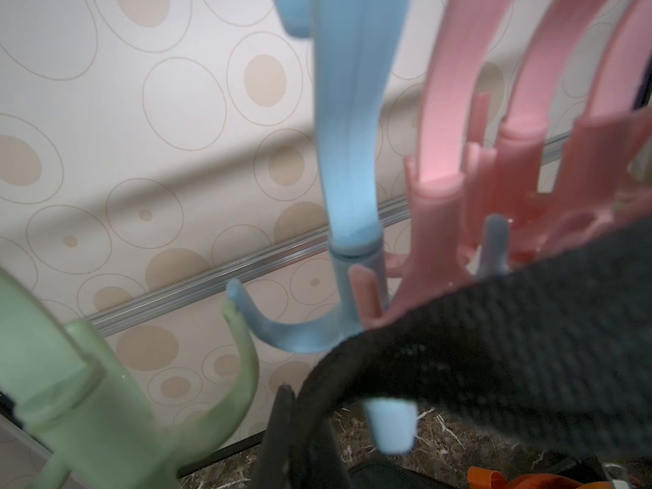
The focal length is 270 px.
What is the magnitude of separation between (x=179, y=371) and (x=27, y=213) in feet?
1.17

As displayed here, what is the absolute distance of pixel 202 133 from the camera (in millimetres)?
362

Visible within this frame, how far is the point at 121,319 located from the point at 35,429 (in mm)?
444

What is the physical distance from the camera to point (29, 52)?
0.27 metres

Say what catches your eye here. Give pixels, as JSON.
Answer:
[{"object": "blue hook", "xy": [349, 170]}, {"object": "strap", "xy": [522, 346]}]

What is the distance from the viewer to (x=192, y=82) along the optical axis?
334mm

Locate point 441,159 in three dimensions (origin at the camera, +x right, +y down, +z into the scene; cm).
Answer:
(2.7, -1.9, 6.8)

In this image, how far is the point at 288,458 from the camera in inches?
2.50

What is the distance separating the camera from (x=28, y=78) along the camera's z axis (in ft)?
0.90

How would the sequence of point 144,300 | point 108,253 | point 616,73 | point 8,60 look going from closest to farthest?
point 616,73
point 8,60
point 108,253
point 144,300

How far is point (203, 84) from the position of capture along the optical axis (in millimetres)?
339

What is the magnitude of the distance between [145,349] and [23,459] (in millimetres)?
251

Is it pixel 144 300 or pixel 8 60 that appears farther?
pixel 144 300

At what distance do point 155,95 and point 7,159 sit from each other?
19.5 centimetres

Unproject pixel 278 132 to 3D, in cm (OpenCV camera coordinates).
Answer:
(-7.2, -15.5, 39.9)

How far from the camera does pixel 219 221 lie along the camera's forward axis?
0.42 m

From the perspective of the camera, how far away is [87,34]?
0.917 feet

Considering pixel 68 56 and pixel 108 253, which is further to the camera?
pixel 108 253
